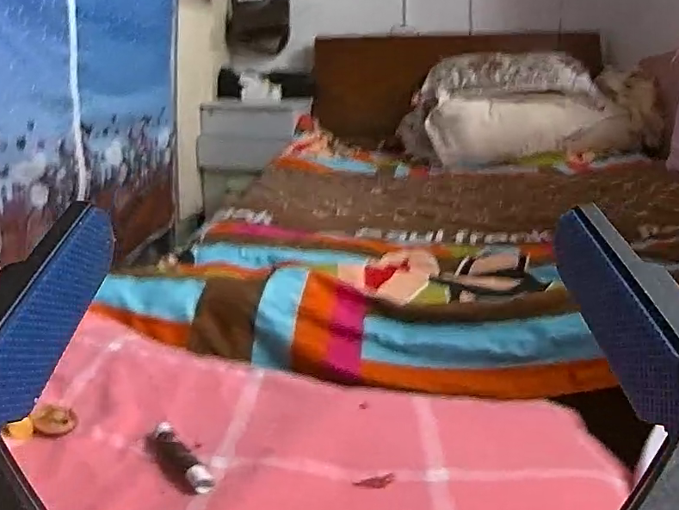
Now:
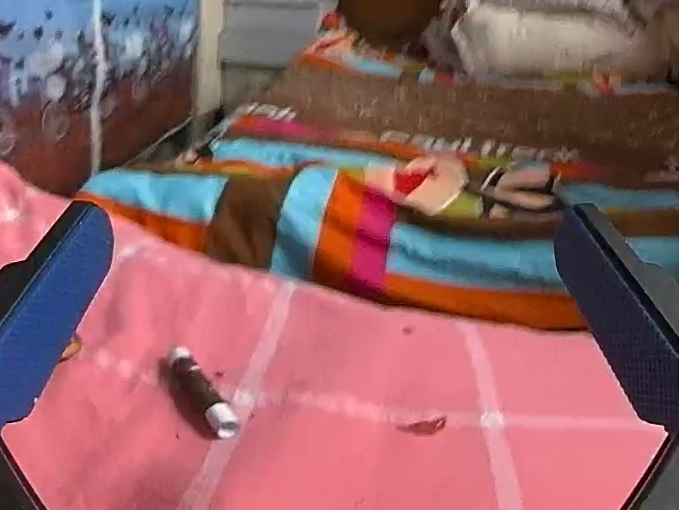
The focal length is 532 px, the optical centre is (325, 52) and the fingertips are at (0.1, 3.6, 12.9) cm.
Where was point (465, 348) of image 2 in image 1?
[415, 417]
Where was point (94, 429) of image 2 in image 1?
[90, 488]
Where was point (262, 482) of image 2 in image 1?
out of view
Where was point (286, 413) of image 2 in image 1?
[255, 474]
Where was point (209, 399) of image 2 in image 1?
[188, 462]
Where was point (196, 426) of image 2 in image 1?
[178, 484]
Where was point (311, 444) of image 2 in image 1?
[276, 496]
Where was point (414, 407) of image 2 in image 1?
[367, 466]
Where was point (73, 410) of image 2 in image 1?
[72, 473]
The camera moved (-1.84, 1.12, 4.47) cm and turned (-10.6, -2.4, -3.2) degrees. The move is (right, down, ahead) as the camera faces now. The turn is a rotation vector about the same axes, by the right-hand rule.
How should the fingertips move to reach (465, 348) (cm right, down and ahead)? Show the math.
Same point in image 1: (415, 417)
Lens distortion: too large to triangulate
Depth by eye ≈ 23.2 cm
Right of the camera ≈ 7.1 cm
Down from the camera ≈ 15.0 cm
From the fingertips = (right, down, depth) - fingertips = (7.1, 15.0, 23.2) - (0.1, 3.6, 12.9) = (7.0, 11.4, 10.3) cm
Between the fingers? no
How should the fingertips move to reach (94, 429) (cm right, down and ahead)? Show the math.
Same point in image 1: (90, 488)
Lens distortion: too large to triangulate
Depth by eye ≈ 15.1 cm
Right of the camera ≈ -8.9 cm
Down from the camera ≈ 14.5 cm
From the fingertips = (right, down, depth) - fingertips = (-8.9, 14.5, 15.1) - (0.1, 3.6, 12.9) = (-9.0, 10.9, 2.2) cm
Between the fingers? no
